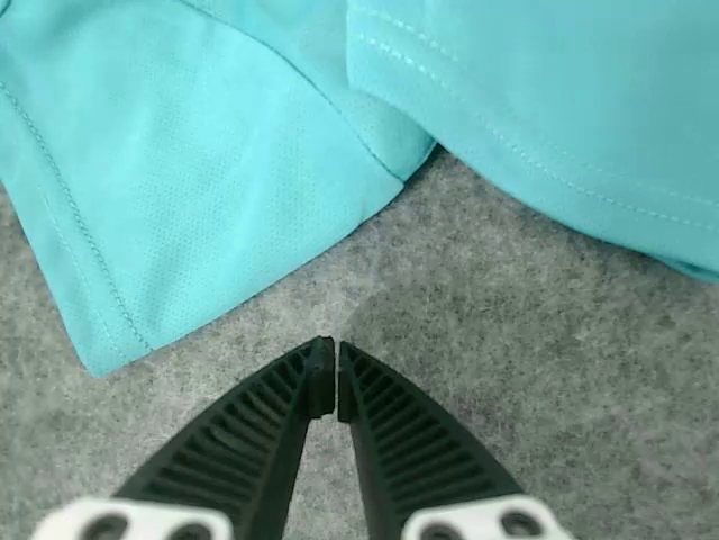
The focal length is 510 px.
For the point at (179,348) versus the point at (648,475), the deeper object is the point at (179,348).
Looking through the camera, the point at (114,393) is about 0.149 metres away.
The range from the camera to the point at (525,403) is 0.130 metres.
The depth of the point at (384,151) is 0.139 metres.
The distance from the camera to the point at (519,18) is 0.135 metres.
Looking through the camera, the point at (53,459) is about 0.150 metres away.
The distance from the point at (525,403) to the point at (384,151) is 0.076 metres.
